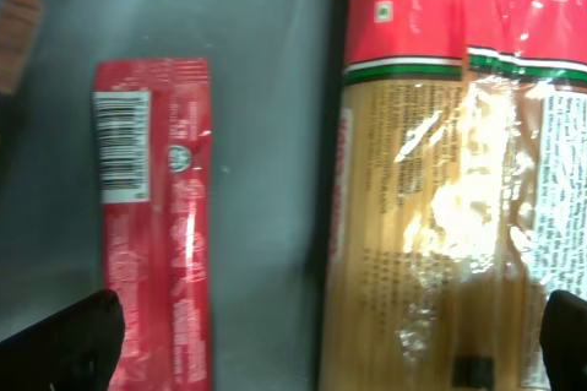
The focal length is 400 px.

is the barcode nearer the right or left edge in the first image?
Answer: Left
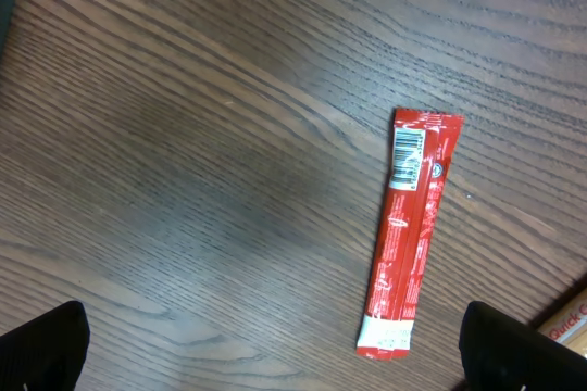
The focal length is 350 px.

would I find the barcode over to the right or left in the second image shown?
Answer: Right
